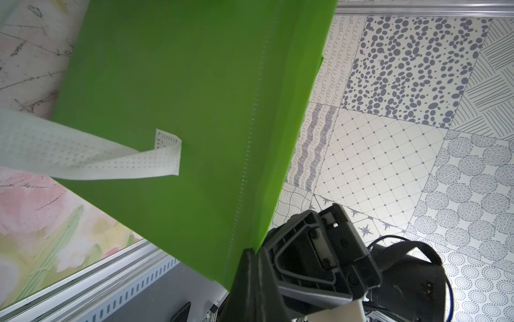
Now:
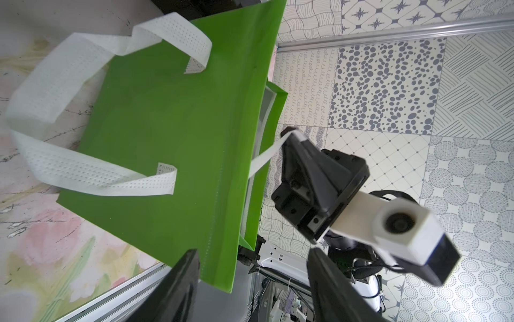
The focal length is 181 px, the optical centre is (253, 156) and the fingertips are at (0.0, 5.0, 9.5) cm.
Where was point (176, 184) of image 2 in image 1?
[182, 161]
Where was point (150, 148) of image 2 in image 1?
[146, 106]
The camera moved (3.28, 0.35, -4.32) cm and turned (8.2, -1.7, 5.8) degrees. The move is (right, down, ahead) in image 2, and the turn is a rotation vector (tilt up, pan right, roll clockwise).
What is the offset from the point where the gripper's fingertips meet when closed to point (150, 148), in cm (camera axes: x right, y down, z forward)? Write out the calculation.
In image 1: (146, 106)
Lens distortion: small
With the camera's turn undone = (146, 106) rotated by (-8.2, 1.7, -5.8) degrees = (153, 144)
Parallax in y = 144 - 148 = -4 px, too small to triangulate
Estimated depth ≈ 19.2 cm
Right of the camera = (x - centre x) · depth / focal length = (150 - 253) · 19.2 / 181 = -10.9 cm
Down from the camera = (y - centre y) · depth / focal length = (148 - 156) · 19.2 / 181 = -0.8 cm
Offset = (right, down, depth) - fingertips = (-10.9, -0.8, 19.2) - (0.0, 5.0, 9.5) = (-10.9, -5.8, 9.7) cm
Would closing now pinch that exact spot? no
